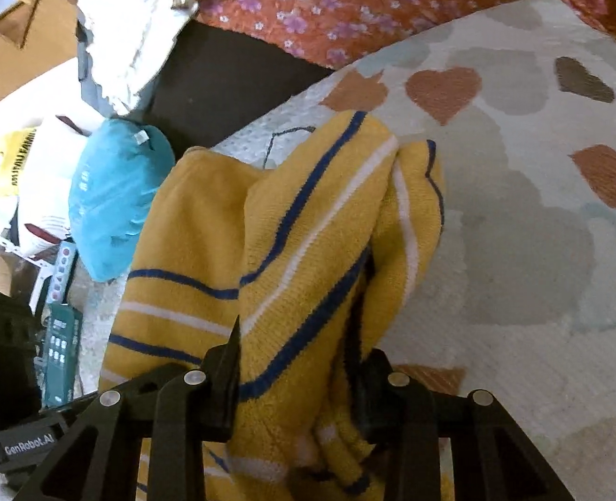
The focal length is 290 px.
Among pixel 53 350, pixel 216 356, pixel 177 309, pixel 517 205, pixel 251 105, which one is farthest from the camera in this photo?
pixel 53 350

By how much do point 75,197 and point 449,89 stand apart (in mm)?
727

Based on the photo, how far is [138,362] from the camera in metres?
0.14

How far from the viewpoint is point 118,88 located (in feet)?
1.08

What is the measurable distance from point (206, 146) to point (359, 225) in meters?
0.55

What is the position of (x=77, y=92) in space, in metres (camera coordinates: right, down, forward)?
(-0.621, -0.432, 0.511)

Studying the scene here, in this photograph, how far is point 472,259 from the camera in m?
0.19

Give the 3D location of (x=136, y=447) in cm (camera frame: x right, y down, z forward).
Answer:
(-4.9, 5.8, 5.9)

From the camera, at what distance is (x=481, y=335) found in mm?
170

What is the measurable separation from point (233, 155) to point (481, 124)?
0.38 metres

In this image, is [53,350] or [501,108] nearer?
[501,108]

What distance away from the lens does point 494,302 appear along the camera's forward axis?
173 millimetres

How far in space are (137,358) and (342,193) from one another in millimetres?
142

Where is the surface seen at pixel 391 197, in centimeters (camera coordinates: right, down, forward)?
(3.9, -2.4, 12.8)

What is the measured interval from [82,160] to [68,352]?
19.71 inches

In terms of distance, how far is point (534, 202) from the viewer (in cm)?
17.4

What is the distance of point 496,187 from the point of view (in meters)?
0.20

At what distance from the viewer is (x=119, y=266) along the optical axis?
0.56m

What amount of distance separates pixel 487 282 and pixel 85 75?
0.81 metres

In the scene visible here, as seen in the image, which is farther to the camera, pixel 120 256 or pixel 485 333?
pixel 120 256

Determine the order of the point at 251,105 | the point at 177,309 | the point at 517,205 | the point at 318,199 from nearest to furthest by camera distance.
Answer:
the point at 318,199, the point at 177,309, the point at 517,205, the point at 251,105

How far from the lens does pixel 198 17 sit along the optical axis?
0.31 m

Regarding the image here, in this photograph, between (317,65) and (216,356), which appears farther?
(317,65)
